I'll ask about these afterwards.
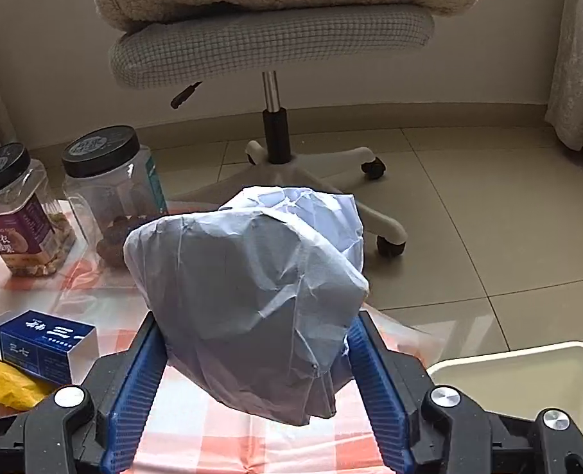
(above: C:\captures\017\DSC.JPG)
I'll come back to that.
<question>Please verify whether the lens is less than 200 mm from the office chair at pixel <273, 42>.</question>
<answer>no</answer>
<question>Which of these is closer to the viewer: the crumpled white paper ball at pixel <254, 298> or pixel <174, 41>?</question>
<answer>The crumpled white paper ball at pixel <254, 298> is nearer the lens.</answer>
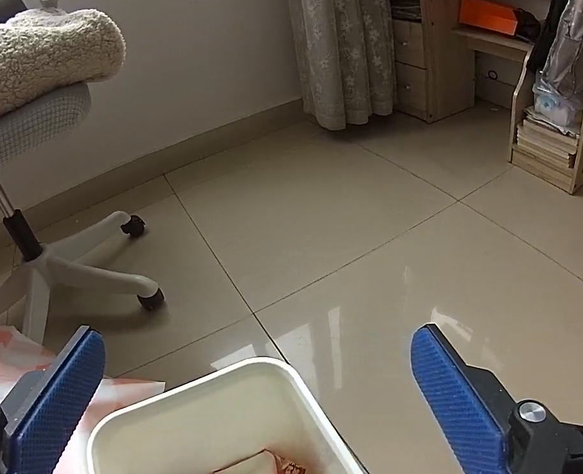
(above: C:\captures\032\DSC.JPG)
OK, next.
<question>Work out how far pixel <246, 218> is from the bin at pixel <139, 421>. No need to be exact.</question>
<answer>They're about 745 mm apart.</answer>
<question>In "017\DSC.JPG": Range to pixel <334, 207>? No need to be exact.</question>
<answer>Its depth is about 120 mm.</answer>
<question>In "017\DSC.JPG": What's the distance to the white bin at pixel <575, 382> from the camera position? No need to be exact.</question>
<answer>Looks like 323 mm.</answer>
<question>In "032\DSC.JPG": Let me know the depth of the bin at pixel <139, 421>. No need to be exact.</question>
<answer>Estimated at 346 mm.</answer>
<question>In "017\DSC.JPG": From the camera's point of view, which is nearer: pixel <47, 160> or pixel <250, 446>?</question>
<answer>I'd say pixel <250, 446>.</answer>
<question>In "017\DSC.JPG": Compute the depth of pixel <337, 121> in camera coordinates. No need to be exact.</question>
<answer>Around 1291 mm.</answer>
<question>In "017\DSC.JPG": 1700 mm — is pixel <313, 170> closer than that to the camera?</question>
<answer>yes</answer>
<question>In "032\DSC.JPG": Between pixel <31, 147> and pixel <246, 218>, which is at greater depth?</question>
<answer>It would be pixel <246, 218>.</answer>
